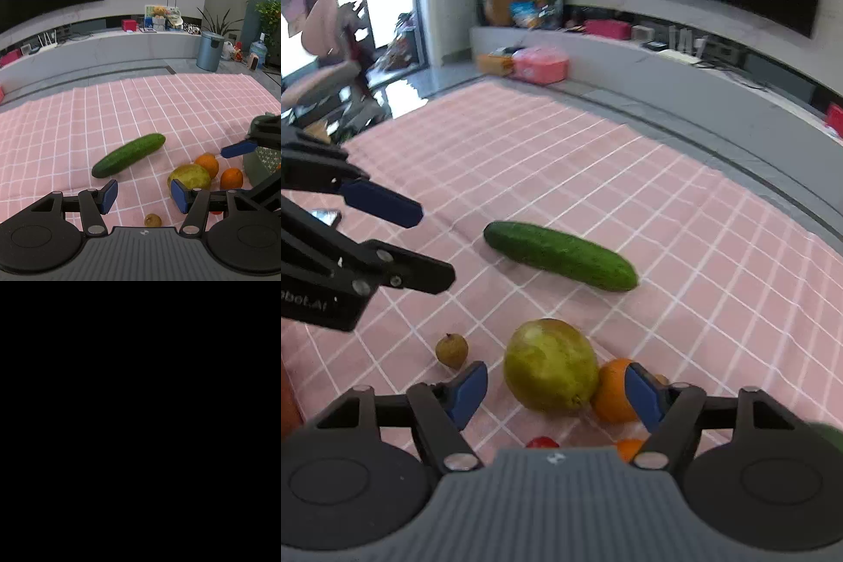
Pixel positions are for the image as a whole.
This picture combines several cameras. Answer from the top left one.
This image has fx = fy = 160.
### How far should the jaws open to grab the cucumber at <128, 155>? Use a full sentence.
The cucumber at <128, 155> is roughly 3.7 centimetres across.

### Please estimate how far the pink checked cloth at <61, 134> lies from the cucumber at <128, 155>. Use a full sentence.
A string stretched from the pink checked cloth at <61, 134> to the cucumber at <128, 155> would measure 18.9 centimetres.

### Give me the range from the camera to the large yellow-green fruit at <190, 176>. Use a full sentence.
The distance from the camera to the large yellow-green fruit at <190, 176> is 22.3 centimetres.

